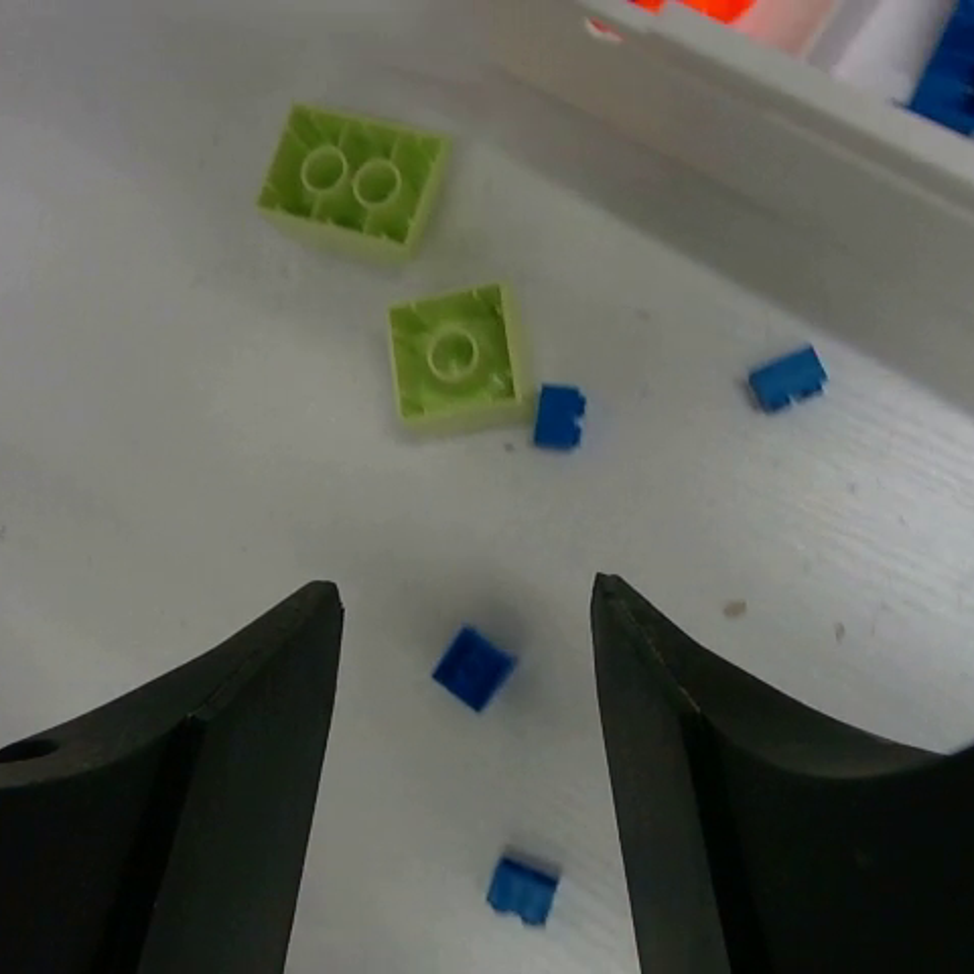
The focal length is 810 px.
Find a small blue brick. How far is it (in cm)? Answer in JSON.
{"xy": [473, 668], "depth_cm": 20.4}
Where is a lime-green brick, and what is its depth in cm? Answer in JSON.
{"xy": [352, 183], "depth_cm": 21.3}
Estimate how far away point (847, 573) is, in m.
0.192
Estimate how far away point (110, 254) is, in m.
0.250
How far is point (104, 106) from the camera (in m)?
0.257
